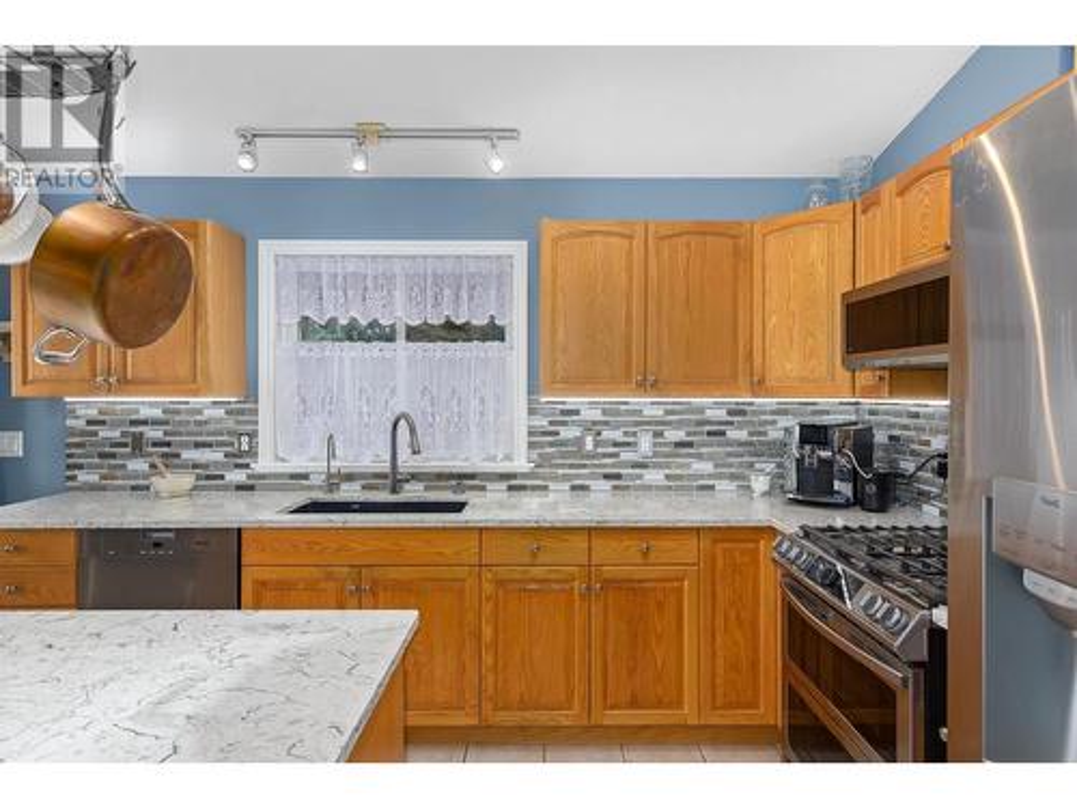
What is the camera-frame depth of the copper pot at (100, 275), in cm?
107.7
